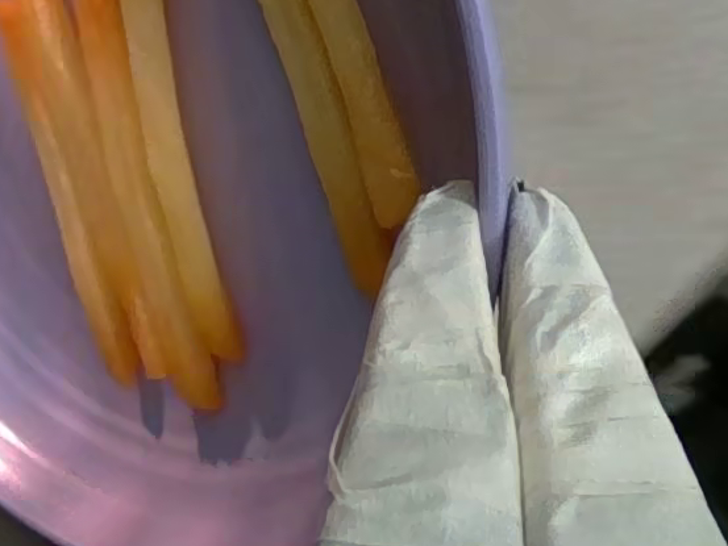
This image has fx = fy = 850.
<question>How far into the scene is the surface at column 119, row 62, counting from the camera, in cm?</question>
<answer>18.0</answer>
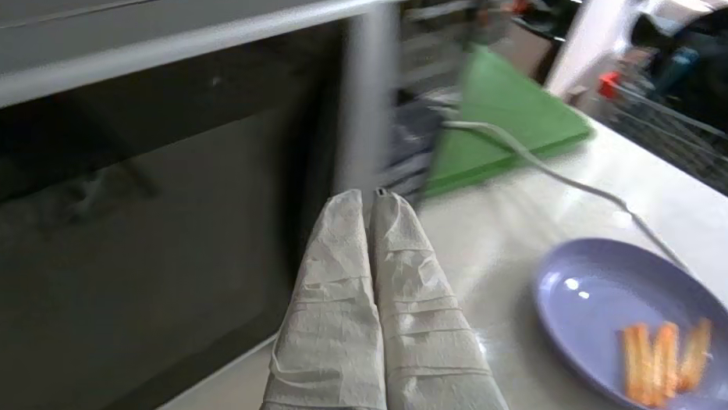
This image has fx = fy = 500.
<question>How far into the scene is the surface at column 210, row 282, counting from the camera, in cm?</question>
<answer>29.8</answer>
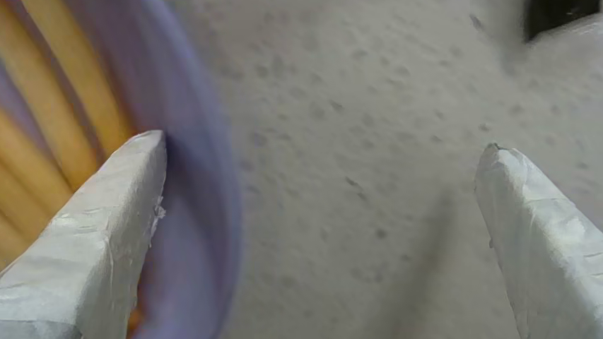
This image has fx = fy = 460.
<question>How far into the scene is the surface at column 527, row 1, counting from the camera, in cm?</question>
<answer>12.2</answer>
